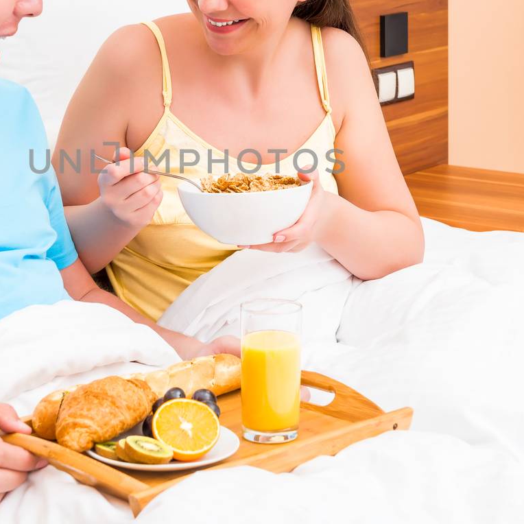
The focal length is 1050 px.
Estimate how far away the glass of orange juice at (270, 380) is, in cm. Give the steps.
Endpoints: (270, 299), (270, 443)
True size ≈ 14.8 cm
Apparent size = 443 - 299 = 144 px
Distance = focal length × true size / apparent size = 1050 × 14.8 / 144 = 107.9 cm
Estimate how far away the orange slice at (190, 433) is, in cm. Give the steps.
Endpoints: (151, 430), (220, 430)
True size ≈ 6.5 cm
Apparent size = 220 - 151 = 69 px
Distance = focal length × true size / apparent size = 1050 × 6.5 / 69 = 98.9 cm
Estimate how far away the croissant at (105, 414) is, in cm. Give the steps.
Endpoints: (55, 438), (155, 393)
True size ≈ 10.5 cm
Apparent size = √((155 - 55)² + (438 - 393)²) = 110 px
Distance = focal length × true size / apparent size = 1050 × 10.5 / 110 = 100.2 cm
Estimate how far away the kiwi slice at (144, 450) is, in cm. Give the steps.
Endpoints: (122, 447), (173, 454)
True size ≈ 4.7 cm
Apparent size = √((173 - 122)² + (454 - 447)²) = 51 px
Distance = focal length × true size / apparent size = 1050 × 4.7 / 51 = 96.8 cm
